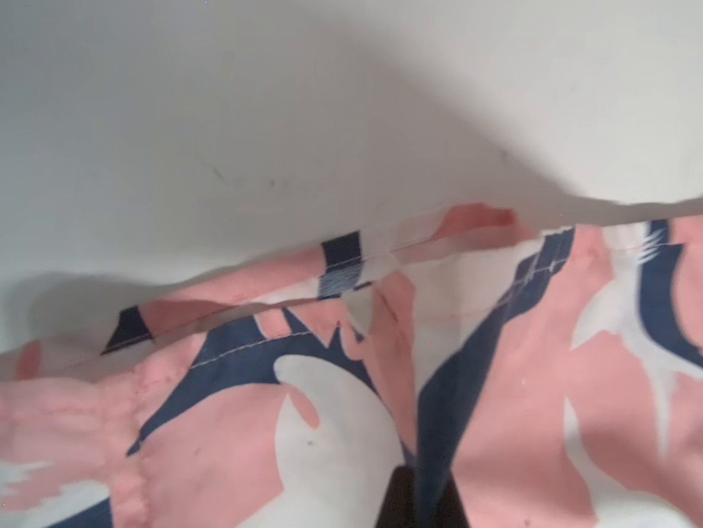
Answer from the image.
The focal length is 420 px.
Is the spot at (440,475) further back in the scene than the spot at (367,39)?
No.
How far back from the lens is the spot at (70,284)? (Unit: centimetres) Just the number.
15.8
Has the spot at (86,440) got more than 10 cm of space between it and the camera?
Yes.
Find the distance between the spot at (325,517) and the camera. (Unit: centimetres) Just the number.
16.1
